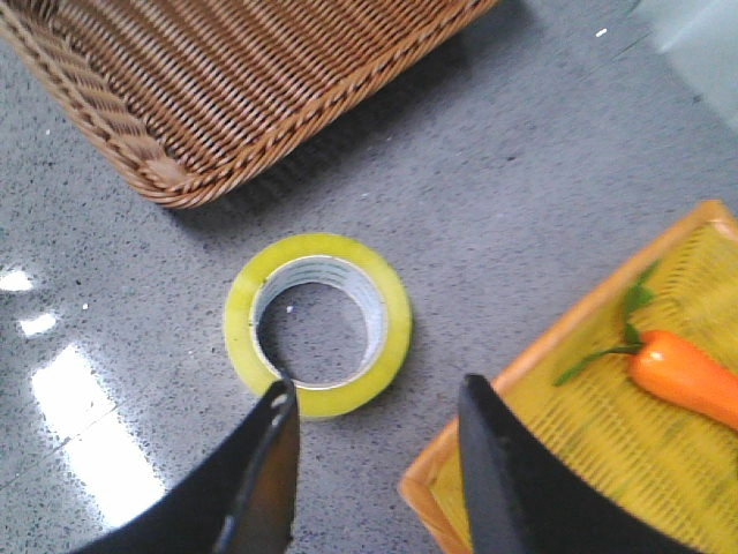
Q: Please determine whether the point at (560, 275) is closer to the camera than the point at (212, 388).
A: no
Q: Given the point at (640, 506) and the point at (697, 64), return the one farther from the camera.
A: The point at (697, 64), I'd say.
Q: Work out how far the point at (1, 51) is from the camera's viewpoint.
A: About 39.7 centimeters from the camera.
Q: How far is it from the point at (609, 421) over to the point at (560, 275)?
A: Best guess: 10.7 centimeters.
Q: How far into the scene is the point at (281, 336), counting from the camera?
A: Depth: 37.2 centimeters.
